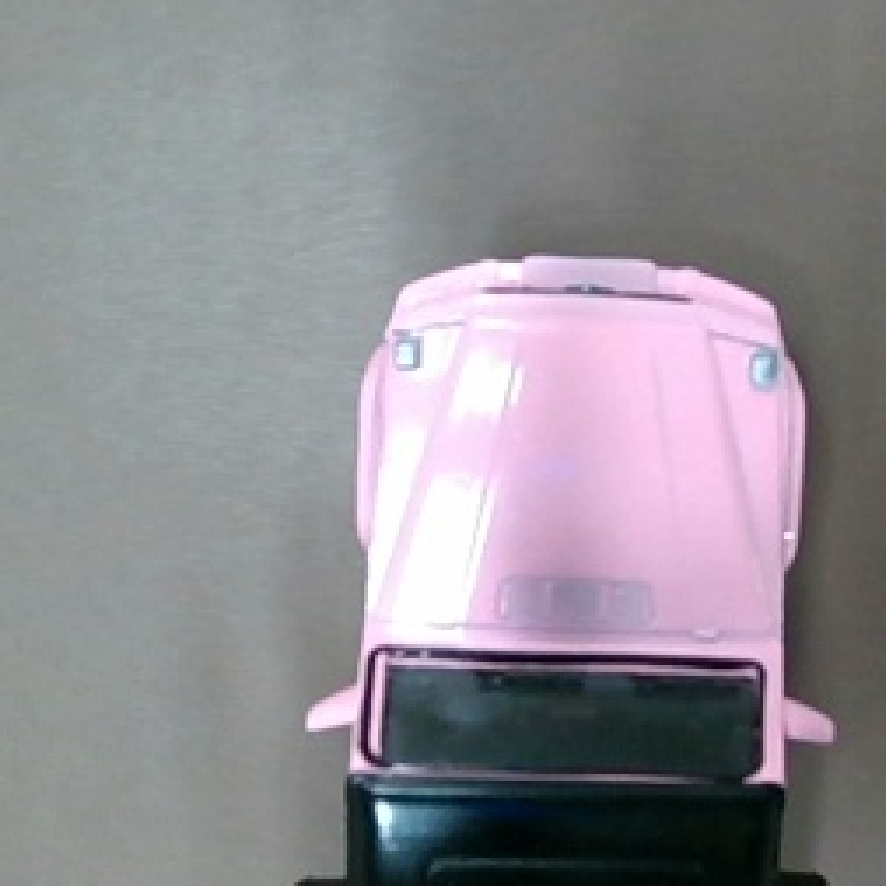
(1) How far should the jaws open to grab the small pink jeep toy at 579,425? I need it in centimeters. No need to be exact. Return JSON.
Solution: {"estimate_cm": 5}
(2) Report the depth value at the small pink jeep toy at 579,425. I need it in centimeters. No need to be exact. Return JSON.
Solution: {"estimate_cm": 14}
